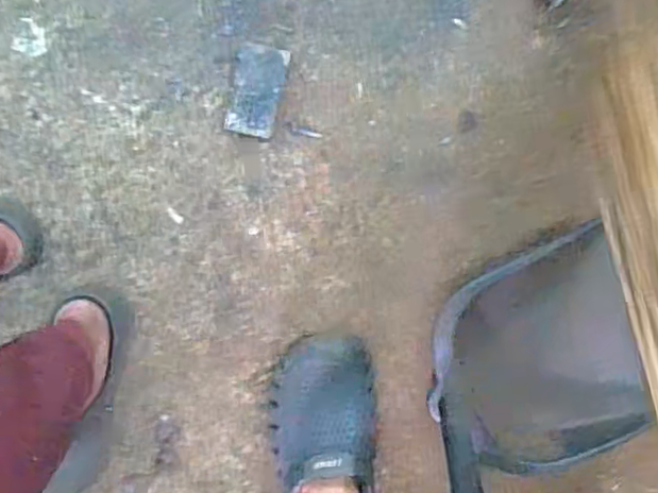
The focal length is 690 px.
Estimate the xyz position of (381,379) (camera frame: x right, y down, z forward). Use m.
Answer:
(0.065, 0.168, 0.863)

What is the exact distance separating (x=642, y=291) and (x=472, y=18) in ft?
1.44

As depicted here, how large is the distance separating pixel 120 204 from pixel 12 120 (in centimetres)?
15.9

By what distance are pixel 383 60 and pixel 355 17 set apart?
0.189 feet

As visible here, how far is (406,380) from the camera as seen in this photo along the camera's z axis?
2.834ft

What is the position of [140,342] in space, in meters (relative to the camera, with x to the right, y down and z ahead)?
(-0.230, 0.118, 0.841)

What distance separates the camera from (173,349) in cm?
84.6

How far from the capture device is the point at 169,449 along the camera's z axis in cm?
86.0

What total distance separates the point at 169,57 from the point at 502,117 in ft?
1.31

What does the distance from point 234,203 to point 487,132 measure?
31.6 centimetres

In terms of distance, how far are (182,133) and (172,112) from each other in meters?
0.03

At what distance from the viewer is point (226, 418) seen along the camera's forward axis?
2.825 ft

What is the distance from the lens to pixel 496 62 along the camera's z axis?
0.81m

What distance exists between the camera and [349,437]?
799mm

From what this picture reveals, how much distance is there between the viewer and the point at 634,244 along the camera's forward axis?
19.34 inches

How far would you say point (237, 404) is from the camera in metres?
0.86

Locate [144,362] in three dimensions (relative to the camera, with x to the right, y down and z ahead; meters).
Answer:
(-0.228, 0.143, 0.845)

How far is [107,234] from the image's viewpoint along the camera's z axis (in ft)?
2.68
